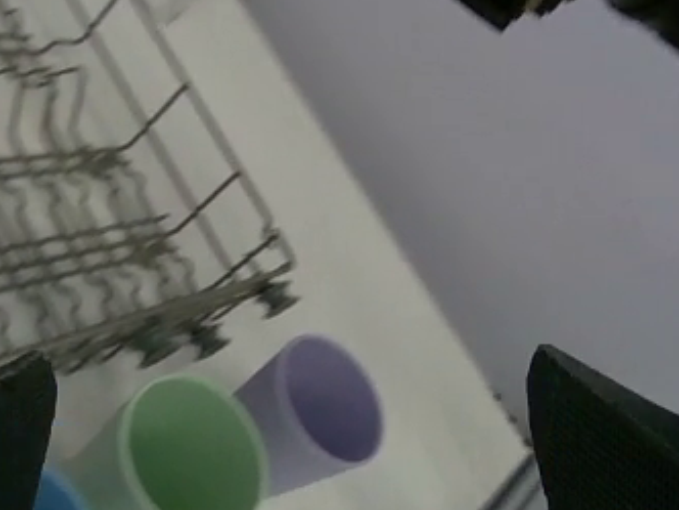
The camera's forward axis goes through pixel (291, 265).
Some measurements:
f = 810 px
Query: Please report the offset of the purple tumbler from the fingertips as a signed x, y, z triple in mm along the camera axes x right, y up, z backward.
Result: (16, -73, -382)
